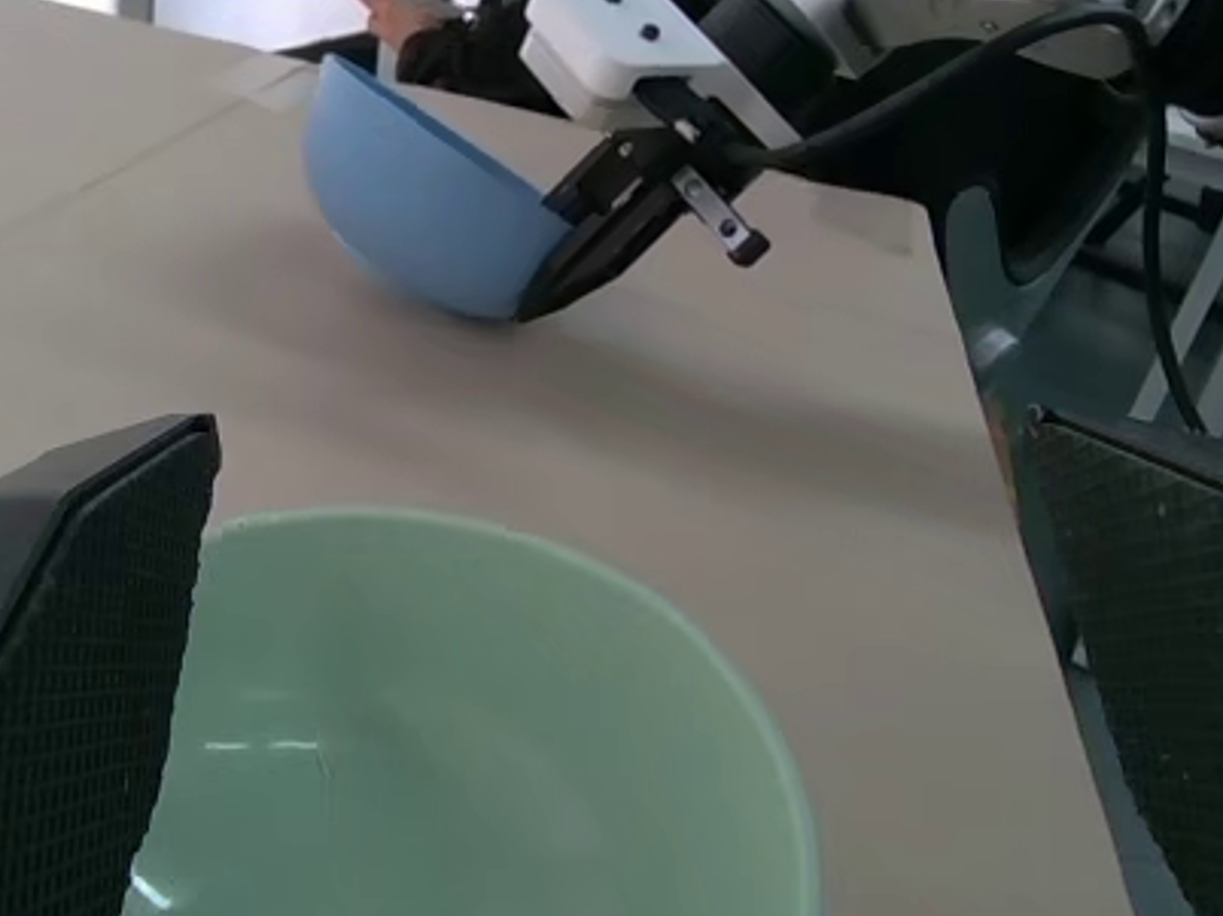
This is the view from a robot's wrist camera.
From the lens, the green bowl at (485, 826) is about 234 millimeters away.
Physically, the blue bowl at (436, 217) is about 100 millimeters in length.
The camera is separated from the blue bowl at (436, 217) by 423 millimeters.
